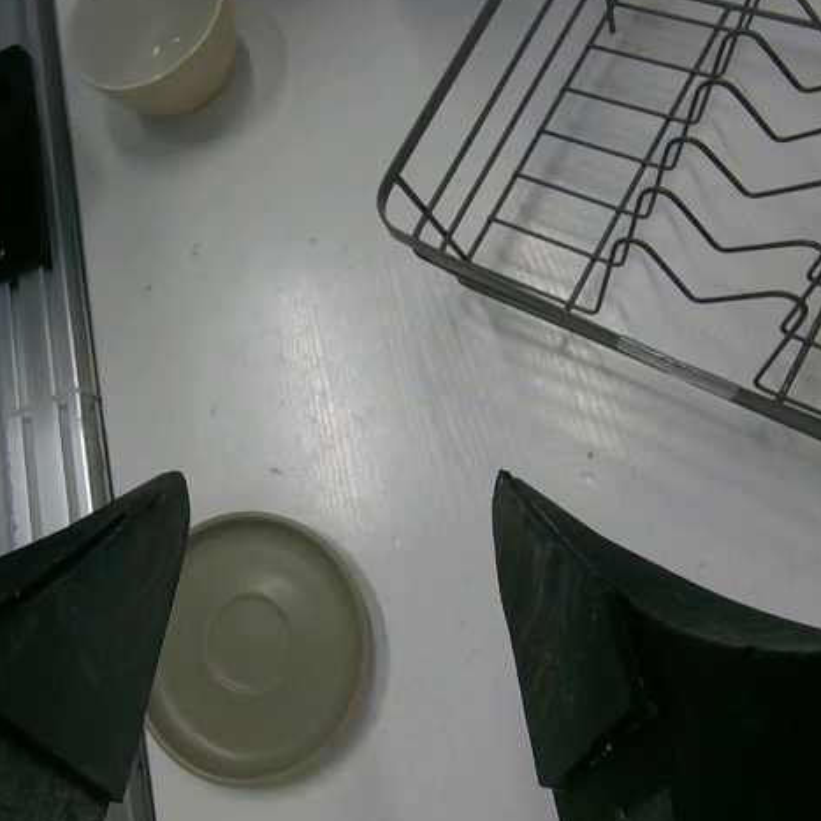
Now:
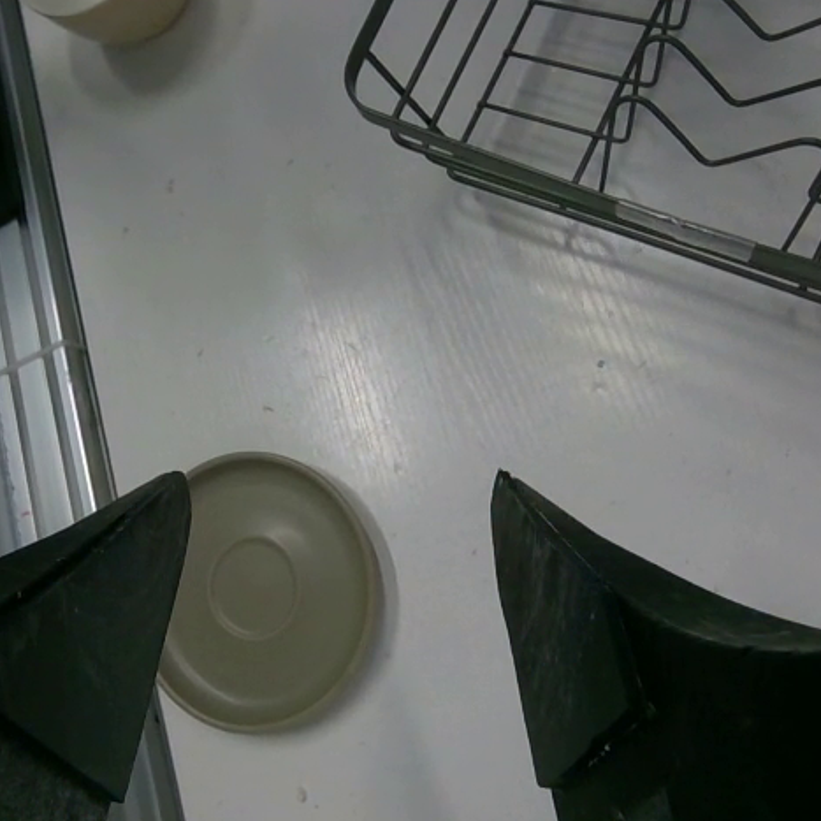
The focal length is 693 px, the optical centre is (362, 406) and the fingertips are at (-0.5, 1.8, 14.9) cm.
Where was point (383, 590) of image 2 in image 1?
[374, 653]
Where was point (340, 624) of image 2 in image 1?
[331, 684]
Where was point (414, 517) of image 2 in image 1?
[407, 585]
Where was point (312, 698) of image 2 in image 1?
[300, 755]
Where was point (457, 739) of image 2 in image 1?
[436, 802]
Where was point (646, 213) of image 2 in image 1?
[644, 350]
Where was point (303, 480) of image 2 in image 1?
[304, 542]
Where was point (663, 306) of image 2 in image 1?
[647, 411]
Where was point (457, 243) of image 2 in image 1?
[464, 334]
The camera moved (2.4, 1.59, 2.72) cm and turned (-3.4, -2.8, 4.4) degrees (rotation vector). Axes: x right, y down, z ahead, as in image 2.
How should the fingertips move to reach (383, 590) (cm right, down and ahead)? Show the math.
In image 1: (374, 653)
Lens distortion: small
Corrected for the turn = (374, 653) rotated by (3.4, 2.8, -4.4) degrees = (424, 605)
Shift in x = 424 - 383 = 41 px
Pixels from centre = 424 - 362 = 62 px
Depth = (focal length * move right - pixels from centre * move ahead) / shift = (693 * 2.4 - 62 * 2.72) / 41 = (1663.2 - 168.64) / 41 = 1494.56 / 41 = 36.5 cm
Right of the camera = (x - centre x) * depth / focal length = (383 - 362) * 36.5 / 693 = 1.1 cm
Down from the camera = (y - centre y) * depth / focal length = (590 - 406) * 36.5 / 693 = 9.7 cm
From the fingertips = (right, down, depth) - fingertips = (1.1, 9.7, 36.5) - (-0.5, 1.8, 14.9) = (1.6, 7.9, 21.6) cm
Is that point where the fingertips would close? no
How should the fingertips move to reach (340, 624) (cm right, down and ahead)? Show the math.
In image 1: (331, 684)
Lens distortion: small
Corrected for the turn = (331, 684) rotated by (3.4, 2.8, -4.4) degrees = (385, 638)
Shift in x = 385 - 340 = 45 px
Pixels from centre = 385 - 362 = 23 px
Depth = (focal length * move right - pixels from centre * move ahead) / shift = (693 * 2.4 - 23 * 2.72) / 45 = (1663.2 - 62.56) / 45 = 1600.64 / 45 = 35.6 cm
Right of the camera = (x - centre x) * depth / focal length = (340 - 362) * 35.6 / 693 = -1.1 cm
Down from the camera = (y - centre y) * depth / focal length = (624 - 406) * 35.6 / 693 = 11.2 cm
From the fingertips = (right, down, depth) - fingertips = (-1.1, 11.2, 35.6) - (-0.5, 1.8, 14.9) = (-0.6, 9.4, 20.7) cm
Is that point where the fingertips would close? no
